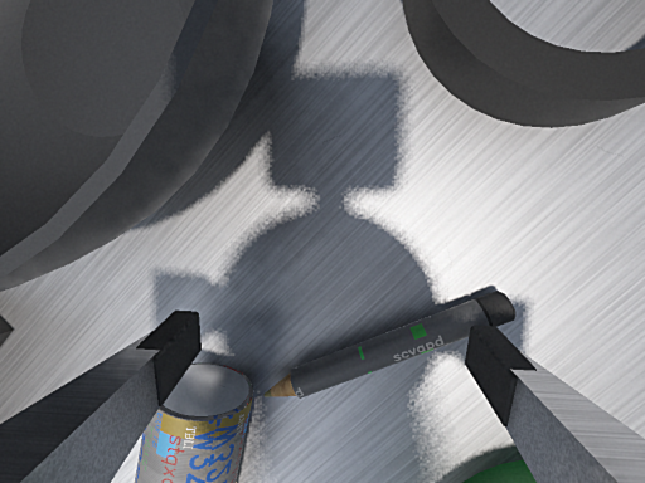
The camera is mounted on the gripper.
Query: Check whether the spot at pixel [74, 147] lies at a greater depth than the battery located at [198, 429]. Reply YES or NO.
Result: YES.
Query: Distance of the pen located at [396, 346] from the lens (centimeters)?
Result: The depth is 10.5 cm.
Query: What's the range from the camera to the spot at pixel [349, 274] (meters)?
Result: Approximately 0.115 m.
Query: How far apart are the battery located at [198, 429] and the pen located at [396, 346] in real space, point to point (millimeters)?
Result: It's about 65 mm.
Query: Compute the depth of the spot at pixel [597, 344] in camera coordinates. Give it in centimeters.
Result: It's 10.7 cm away.
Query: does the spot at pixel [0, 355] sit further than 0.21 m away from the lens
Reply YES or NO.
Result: NO.
